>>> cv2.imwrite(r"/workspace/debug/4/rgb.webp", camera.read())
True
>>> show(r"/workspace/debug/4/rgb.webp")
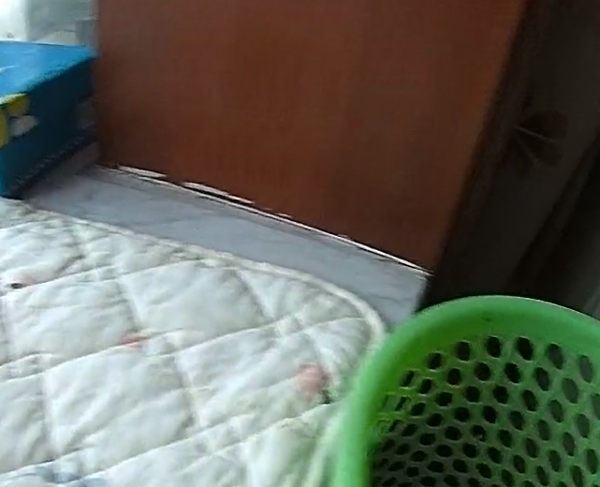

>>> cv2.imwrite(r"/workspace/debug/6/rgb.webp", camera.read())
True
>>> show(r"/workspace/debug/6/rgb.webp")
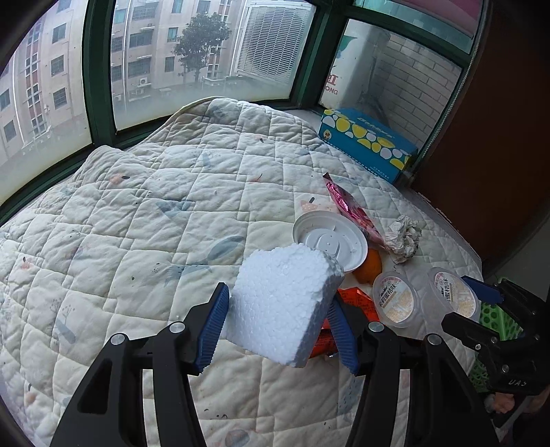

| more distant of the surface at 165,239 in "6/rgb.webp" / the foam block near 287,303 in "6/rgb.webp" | the surface at 165,239 in "6/rgb.webp" |
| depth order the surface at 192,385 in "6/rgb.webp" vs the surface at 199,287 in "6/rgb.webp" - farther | the surface at 199,287 in "6/rgb.webp" |
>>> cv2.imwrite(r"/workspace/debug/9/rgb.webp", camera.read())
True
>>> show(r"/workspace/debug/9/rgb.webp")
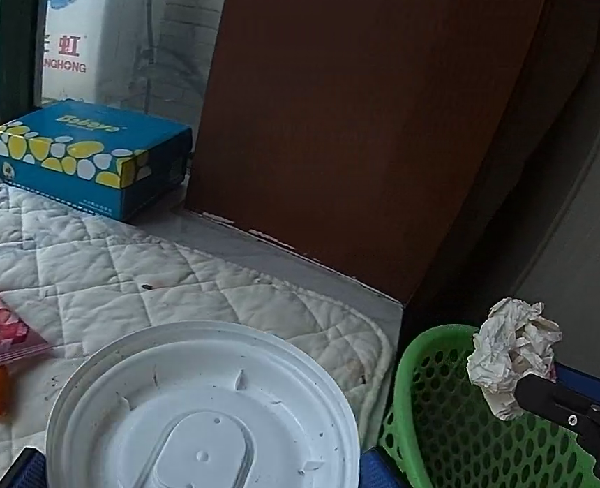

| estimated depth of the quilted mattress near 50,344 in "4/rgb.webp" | 12.4 inches |
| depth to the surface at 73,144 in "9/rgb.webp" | 17.0 inches |
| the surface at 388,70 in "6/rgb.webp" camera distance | 29.4 inches |
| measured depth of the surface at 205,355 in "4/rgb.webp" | 12.8 inches |
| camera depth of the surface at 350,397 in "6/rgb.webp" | 5.9 inches |
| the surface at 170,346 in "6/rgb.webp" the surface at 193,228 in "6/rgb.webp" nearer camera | the surface at 170,346 in "6/rgb.webp" |
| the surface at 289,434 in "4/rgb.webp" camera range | 11.2 inches |
